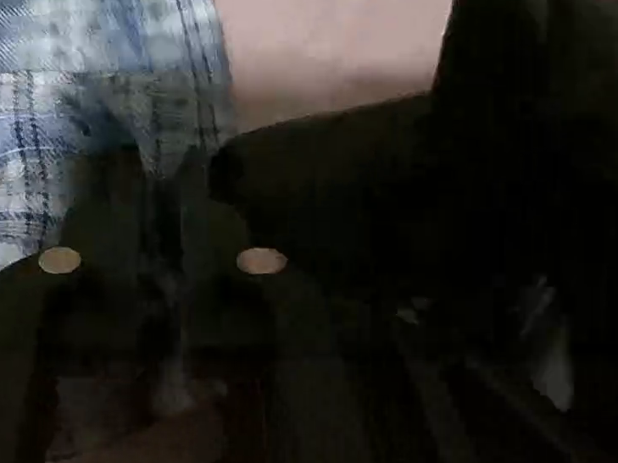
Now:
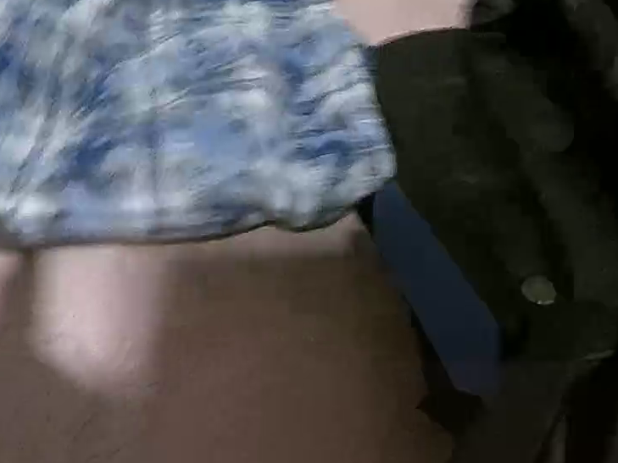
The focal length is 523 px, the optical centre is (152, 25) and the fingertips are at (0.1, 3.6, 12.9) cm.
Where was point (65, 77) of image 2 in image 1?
out of view
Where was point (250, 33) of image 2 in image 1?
[64, 47]
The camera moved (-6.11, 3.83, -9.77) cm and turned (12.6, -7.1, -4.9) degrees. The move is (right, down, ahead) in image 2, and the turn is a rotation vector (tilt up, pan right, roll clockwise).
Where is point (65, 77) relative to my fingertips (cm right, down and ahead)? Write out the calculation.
Match in image 1: out of view, so can't triangulate
Estimated depth ~ 22.3 cm
Right of the camera = (x - centre x) * depth / focal length = (65 - 152) * 22.3 / 523 = -3.7 cm
Down from the camera = (y - centre y) * depth / focal length = (77 - 25) * 22.3 / 523 = 2.2 cm
Offset = (right, down, depth) - fingertips = (-3.7, 2.2, 22.3) - (0.1, 3.6, 12.9) = (-3.8, -1.4, 9.4) cm
Between the fingers? no
